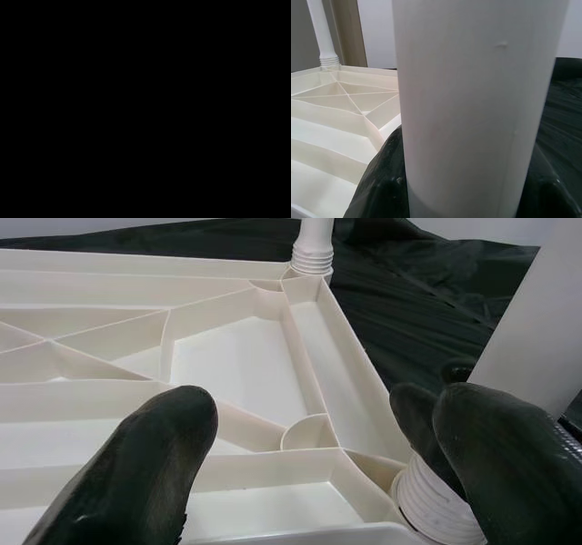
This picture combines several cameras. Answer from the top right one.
Looking at this photo, what's the depth of point (517, 43)? Round it.
Approx. 5 centimetres
Estimate the distance from the camera to point (452, 30). Round it.
Approx. 5 centimetres
Compared with point (476, 36), is point (325, 46) closer to the camera?
No
Quick one: depth of point (407, 195)? Round it.
Approx. 6 centimetres
Work out how far point (354, 206) is from the camera's viewpoint. Round it.
Approx. 6 centimetres
What is the distance between point (476, 36) and point (438, 20), measured point to point? Round it.
Approx. 1 centimetre
Point (438, 20) is how far from the camera? Round it.
Approx. 5 centimetres
